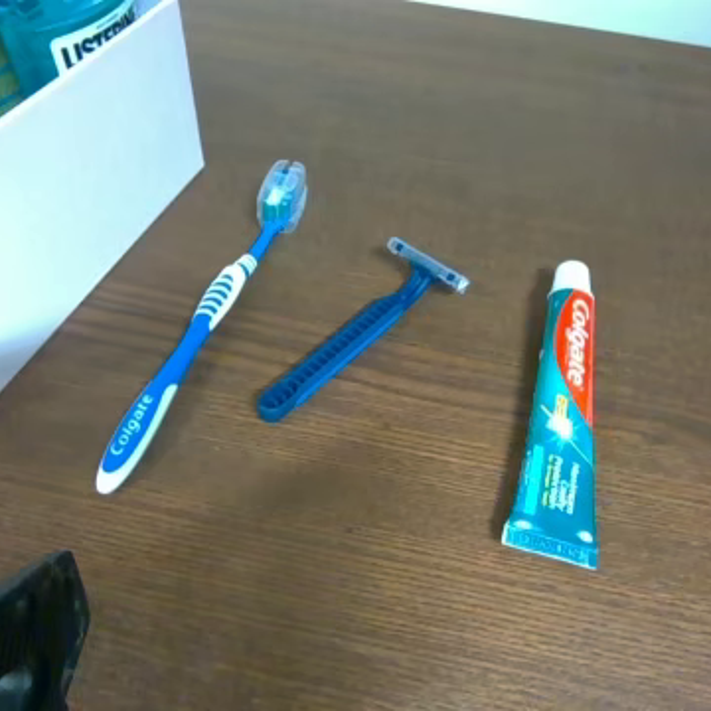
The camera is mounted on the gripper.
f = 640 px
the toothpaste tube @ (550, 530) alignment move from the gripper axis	Right by 56 millimetres, down by 82 millimetres
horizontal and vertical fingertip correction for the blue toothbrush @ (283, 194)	Left by 58 millimetres, up by 9 millimetres
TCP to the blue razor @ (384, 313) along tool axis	207 millimetres
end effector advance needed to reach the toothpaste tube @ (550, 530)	111 millimetres
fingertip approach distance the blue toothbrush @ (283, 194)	259 millimetres
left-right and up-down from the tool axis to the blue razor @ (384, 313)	Left by 6 millimetres, down by 36 millimetres
